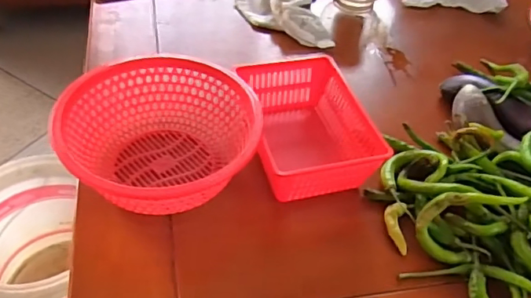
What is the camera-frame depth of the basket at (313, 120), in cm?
51.4
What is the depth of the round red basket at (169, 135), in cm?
46.8
